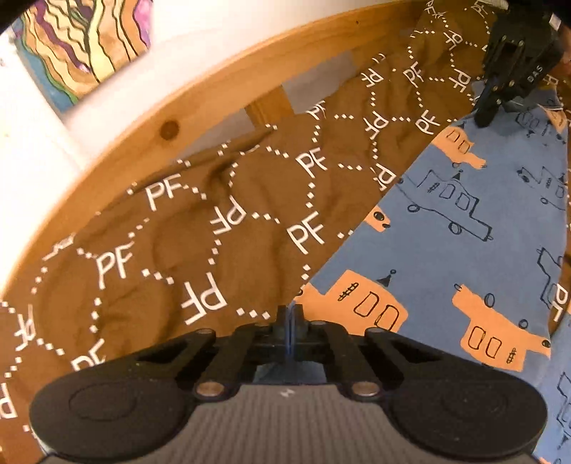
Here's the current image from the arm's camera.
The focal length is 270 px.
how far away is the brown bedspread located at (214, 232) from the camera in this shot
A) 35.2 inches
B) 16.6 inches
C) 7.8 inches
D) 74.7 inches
C
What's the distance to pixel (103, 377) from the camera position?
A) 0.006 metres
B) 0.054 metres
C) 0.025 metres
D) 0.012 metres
B
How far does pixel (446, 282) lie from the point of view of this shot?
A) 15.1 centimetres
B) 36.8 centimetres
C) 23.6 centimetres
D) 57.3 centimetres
A
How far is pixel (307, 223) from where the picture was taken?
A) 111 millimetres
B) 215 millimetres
B
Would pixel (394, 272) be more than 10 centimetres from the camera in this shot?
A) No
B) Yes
B
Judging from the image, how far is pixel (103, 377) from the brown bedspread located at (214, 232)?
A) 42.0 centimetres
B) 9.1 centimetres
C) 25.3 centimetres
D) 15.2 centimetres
D
